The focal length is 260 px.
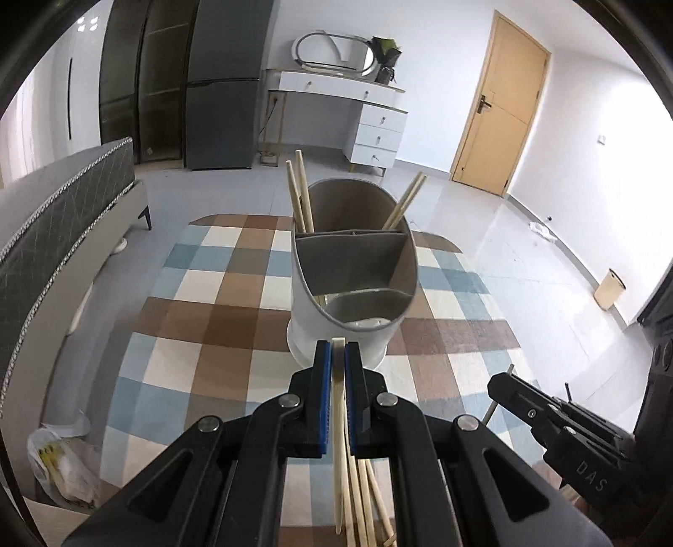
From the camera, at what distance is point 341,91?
4.241 feet

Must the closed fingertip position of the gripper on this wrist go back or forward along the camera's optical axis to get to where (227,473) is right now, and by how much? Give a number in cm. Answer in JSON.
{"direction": "back", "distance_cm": 7.4}

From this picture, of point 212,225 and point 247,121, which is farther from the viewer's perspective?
point 247,121

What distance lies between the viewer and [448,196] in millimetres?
1918

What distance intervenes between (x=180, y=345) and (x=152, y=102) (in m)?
1.86

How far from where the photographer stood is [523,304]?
1.02 meters

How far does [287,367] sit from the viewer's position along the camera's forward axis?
269 millimetres

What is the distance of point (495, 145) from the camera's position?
2.08 metres

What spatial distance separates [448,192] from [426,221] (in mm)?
862

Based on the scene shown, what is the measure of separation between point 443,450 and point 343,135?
230.8 cm

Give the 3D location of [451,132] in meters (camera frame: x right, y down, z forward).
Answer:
(1.109, -1.480, 1.983)

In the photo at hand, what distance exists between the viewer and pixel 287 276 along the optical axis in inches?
14.62

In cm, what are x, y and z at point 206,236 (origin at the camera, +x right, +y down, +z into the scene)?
(-22.5, -8.8, 40.7)

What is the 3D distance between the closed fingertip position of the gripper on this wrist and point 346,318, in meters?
0.08

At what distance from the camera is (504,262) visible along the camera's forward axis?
1.28 metres

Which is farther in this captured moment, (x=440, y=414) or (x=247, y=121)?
(x=247, y=121)

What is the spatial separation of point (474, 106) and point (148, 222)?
272.9 cm

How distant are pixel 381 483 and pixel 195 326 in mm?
268

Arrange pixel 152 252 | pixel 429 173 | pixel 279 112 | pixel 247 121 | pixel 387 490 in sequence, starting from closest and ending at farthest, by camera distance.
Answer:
pixel 387 490 → pixel 152 252 → pixel 247 121 → pixel 279 112 → pixel 429 173

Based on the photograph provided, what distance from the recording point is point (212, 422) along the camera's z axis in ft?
0.21

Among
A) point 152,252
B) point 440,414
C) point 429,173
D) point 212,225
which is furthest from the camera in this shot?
point 429,173

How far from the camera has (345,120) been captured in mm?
1846

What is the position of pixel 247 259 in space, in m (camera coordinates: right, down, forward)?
(-0.136, -0.043, 0.384)

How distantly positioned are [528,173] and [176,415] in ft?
11.11

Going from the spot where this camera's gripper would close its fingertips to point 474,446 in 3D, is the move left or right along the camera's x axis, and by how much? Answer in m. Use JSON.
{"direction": "right", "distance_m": 0.038}

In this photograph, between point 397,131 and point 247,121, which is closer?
point 247,121

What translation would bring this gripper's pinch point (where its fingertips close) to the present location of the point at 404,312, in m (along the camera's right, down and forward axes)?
(0.057, -0.014, 0.076)
